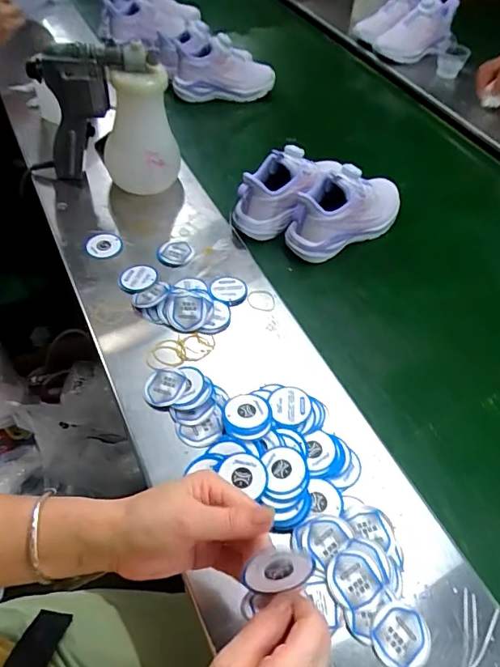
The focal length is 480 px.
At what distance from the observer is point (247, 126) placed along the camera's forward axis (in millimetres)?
838

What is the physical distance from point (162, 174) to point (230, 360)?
0.301 metres

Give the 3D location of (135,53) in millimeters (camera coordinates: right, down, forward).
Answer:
(-131, -322, 549)

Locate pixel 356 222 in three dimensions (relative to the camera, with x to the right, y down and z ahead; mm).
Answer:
(149, -156, 670)

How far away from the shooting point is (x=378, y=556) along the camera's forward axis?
0.424 meters

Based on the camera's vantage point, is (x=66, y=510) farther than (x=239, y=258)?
No

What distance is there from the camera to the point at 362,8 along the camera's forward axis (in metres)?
1.029

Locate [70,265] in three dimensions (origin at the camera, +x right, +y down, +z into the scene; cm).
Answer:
(-22.3, -8.5, 59.6)

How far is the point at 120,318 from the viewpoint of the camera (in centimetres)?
56.7

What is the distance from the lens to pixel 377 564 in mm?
419

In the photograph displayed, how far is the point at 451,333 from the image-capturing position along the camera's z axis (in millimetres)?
628

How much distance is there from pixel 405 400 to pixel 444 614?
8.85 inches

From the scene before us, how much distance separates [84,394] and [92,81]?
474 millimetres

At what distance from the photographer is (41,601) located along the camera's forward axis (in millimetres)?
499

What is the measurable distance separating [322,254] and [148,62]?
32.6 cm

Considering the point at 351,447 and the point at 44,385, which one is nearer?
the point at 351,447

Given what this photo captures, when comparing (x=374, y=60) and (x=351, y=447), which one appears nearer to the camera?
(x=351, y=447)

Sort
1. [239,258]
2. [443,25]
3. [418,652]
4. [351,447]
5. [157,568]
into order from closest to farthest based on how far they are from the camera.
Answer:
[157,568]
[418,652]
[351,447]
[239,258]
[443,25]

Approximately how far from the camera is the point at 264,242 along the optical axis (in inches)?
27.98

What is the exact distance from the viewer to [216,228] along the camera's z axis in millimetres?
680

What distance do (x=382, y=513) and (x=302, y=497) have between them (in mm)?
80

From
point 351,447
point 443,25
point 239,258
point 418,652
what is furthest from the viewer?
point 443,25

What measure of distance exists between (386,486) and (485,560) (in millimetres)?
119
